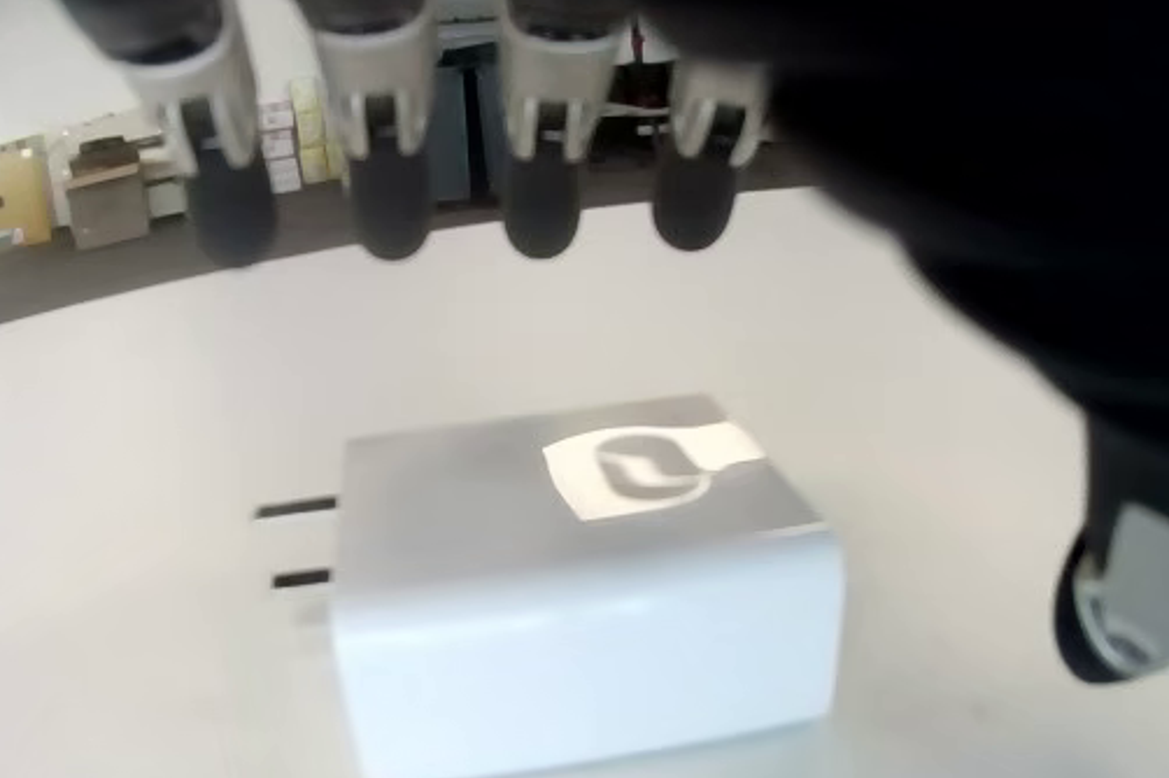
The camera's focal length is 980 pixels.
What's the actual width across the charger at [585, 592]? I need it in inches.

Best guess: 2.5 inches.

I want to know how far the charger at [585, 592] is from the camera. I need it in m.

It's roughly 0.117 meters from the lens.

